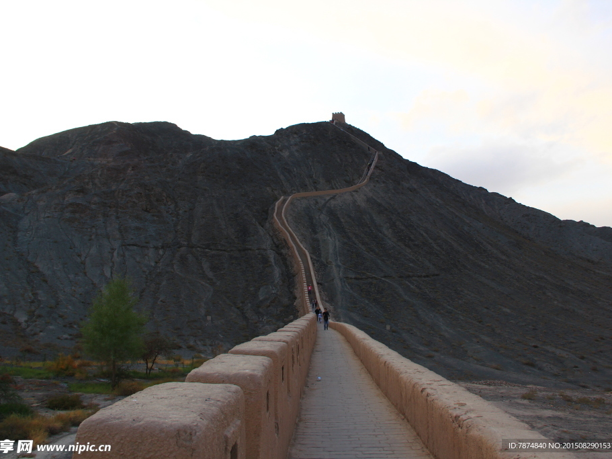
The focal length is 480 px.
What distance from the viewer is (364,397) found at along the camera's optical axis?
891 centimetres

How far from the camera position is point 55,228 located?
38834mm

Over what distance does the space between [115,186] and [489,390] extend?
41408mm

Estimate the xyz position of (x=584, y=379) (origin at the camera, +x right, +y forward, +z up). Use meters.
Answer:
(13.12, 22.50, -7.07)

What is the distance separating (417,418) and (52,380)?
16.8m

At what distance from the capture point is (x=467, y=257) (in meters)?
46.4

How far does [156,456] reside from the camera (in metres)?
2.11

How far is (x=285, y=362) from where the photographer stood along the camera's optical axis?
5.85m

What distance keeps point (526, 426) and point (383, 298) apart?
32.4 m

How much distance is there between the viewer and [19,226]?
124 ft

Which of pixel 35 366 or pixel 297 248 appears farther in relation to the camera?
pixel 297 248

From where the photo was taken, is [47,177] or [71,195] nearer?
[71,195]

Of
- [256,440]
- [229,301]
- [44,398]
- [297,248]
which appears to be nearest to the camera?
[256,440]

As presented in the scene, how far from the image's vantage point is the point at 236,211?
156ft

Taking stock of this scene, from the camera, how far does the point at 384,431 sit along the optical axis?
6.53 m

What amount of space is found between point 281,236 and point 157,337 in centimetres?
1922

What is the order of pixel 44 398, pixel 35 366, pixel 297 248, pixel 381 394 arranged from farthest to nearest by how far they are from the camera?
pixel 297 248, pixel 35 366, pixel 44 398, pixel 381 394

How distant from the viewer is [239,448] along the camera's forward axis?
2.91 meters

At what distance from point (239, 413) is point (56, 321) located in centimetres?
2860

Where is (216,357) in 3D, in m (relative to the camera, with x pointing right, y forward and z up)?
(-0.81, 4.36, -1.16)

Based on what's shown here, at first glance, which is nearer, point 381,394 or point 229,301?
point 381,394

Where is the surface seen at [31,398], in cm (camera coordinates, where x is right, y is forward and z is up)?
(-896, 1583, -550)

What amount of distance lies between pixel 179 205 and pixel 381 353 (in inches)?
1587
